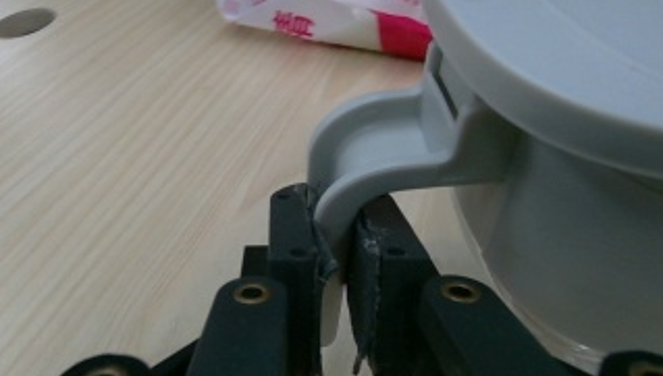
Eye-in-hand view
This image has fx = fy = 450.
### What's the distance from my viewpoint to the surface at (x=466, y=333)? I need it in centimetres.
6.4 centimetres.

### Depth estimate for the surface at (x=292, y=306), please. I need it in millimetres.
78 millimetres.

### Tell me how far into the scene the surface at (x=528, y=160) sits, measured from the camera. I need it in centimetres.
8.0 centimetres.

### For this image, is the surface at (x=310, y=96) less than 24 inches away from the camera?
Yes.

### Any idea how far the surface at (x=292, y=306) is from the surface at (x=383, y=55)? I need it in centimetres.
22.5 centimetres.

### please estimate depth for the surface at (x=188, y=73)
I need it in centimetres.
26.7 centimetres.

